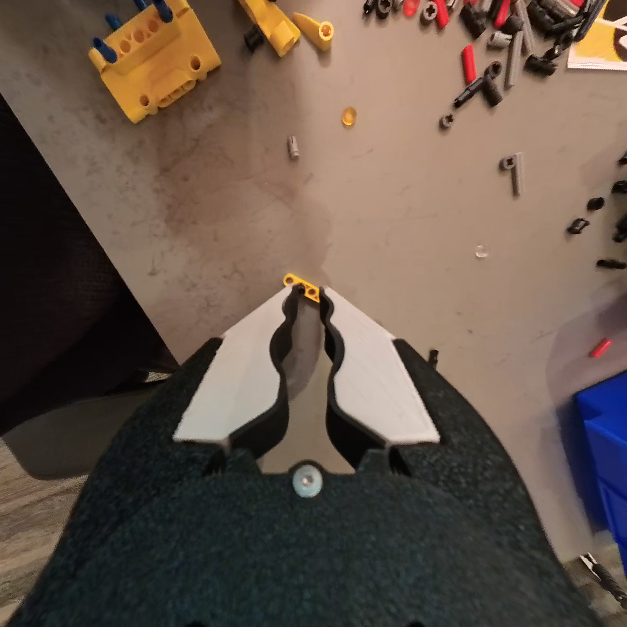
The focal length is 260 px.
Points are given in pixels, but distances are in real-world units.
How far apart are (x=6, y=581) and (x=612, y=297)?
231.8 cm

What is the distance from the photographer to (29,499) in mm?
1116

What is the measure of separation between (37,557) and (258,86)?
2029mm

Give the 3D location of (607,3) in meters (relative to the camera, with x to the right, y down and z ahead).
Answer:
(0.157, -0.166, 0.141)

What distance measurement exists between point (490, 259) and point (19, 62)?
28.7 cm

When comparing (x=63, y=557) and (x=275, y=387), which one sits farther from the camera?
(x=275, y=387)

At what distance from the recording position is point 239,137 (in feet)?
0.49

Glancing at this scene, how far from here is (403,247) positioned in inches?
6.78

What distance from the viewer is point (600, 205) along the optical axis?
0.17 m

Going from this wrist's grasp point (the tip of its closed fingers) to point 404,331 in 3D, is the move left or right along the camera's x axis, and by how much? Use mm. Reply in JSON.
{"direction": "right", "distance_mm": 65}

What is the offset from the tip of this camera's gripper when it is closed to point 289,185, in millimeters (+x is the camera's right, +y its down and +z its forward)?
(-14, -62, 5)

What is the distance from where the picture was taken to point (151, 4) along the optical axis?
0.12m

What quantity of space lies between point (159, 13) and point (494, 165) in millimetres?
189

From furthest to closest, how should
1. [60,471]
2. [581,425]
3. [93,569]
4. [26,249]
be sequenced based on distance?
[60,471]
[581,425]
[26,249]
[93,569]

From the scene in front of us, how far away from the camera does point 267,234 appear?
0.17m

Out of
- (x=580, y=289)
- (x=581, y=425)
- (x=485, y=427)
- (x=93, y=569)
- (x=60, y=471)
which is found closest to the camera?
(x=93, y=569)

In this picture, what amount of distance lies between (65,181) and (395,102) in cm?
19.3

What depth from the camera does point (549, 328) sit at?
0.19m

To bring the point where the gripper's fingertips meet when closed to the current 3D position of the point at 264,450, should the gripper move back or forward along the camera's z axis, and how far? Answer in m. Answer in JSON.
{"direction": "back", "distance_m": 0.081}

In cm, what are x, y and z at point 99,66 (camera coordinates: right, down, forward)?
(-10.6, -12.3, 13.1)

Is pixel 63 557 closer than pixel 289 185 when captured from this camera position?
Yes

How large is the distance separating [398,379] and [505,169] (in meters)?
0.16

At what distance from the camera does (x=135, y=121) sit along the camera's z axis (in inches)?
5.50

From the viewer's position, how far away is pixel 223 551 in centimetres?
4.3

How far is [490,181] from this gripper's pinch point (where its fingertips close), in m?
0.13

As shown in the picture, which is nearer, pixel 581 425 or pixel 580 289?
pixel 580 289

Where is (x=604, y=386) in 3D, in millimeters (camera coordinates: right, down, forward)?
(225, 56, 203)
